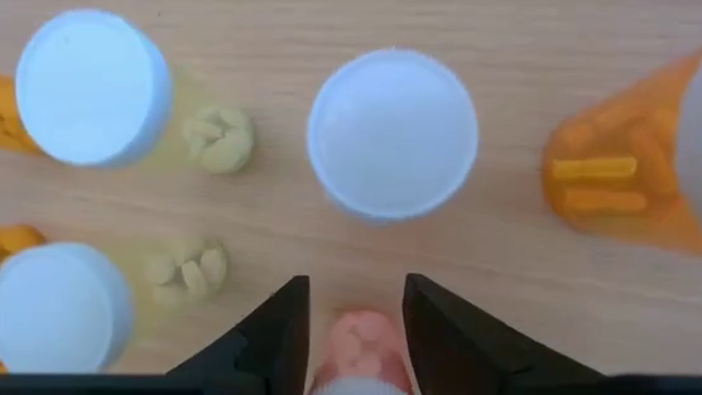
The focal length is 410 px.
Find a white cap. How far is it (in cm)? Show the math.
Location: (94, 75)
Edges: (17, 88), (171, 88)
Size in the image = 171 - 17 = 154 px
Actual size ≈ 2.7 cm
Distance = focal length * actual size / size in the image = 410 * 2.7 / 154 = 7.2 cm
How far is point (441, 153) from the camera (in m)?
0.068
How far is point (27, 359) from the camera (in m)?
0.074
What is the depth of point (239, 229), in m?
0.141
